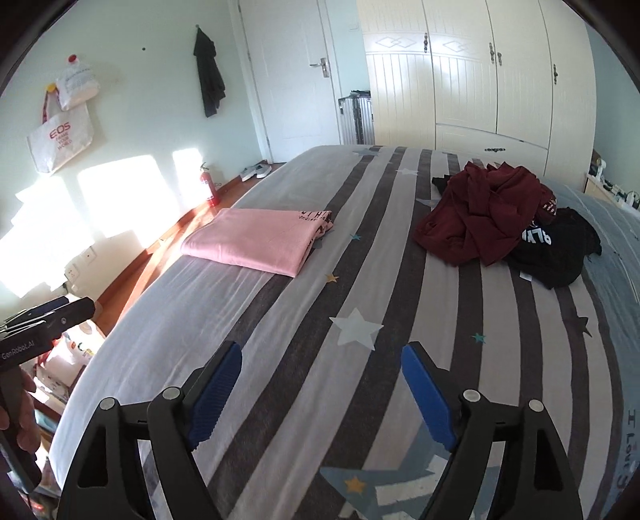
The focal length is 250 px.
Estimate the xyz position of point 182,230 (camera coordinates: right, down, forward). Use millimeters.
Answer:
(-1071, -363, 1676)

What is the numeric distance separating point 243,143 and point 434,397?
263.9cm

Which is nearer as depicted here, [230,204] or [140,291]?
[140,291]

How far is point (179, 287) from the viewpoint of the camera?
0.45 m

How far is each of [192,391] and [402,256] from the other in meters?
0.40

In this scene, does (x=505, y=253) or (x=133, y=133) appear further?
(x=133, y=133)

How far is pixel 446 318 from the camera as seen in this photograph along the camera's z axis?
1.023ft

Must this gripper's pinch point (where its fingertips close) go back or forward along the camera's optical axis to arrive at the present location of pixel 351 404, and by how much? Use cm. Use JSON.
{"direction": "forward", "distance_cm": 11.7}

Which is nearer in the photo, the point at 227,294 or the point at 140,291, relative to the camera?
the point at 227,294

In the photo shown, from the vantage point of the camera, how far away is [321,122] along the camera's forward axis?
1.98 m

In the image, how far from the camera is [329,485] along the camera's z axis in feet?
0.59

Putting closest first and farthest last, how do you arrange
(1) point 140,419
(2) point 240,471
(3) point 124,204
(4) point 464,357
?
(1) point 140,419
(2) point 240,471
(4) point 464,357
(3) point 124,204

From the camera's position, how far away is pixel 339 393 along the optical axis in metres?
0.26

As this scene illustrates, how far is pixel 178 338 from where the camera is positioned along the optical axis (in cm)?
35.3

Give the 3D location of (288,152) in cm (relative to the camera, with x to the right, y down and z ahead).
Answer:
(-33.8, -131.4, 234.8)

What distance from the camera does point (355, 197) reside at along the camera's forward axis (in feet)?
1.95

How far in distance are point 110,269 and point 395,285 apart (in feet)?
5.72

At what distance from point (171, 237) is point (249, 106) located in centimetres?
156.8

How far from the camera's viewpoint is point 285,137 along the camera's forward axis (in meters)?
2.23

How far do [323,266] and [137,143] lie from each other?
1726mm

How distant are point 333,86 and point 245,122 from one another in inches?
38.01

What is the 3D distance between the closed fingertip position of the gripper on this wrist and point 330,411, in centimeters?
15.7

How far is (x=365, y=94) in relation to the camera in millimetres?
1422

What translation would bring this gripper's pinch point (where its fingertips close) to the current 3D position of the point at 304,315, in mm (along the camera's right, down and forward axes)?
(-24, 19, 222)

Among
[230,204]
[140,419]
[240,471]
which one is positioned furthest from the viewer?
[230,204]

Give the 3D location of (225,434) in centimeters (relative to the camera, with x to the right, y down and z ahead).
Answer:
(-11.3, 18.7, 23.5)

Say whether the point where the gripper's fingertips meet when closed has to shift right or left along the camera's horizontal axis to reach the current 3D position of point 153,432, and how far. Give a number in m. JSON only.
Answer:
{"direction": "left", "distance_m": 0.051}
